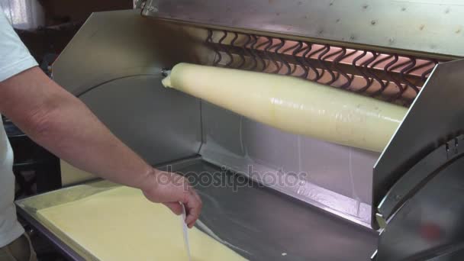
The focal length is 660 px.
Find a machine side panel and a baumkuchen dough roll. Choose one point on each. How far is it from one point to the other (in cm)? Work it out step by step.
Machine side panel: at (133, 82), depth ≈ 197.2 cm
Baumkuchen dough roll: at (293, 104), depth ≈ 156.8 cm
Difference in the image plane ≈ 44.6 cm
Depth difference = 197.2 − 156.8 = 40.4 cm
Distance = √(difference in the image plane² + depth difference²) = √(44.6² + 40.4²) = 60.2 cm
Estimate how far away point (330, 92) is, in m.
1.535
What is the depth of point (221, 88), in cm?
175.1
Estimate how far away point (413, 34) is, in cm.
135.3
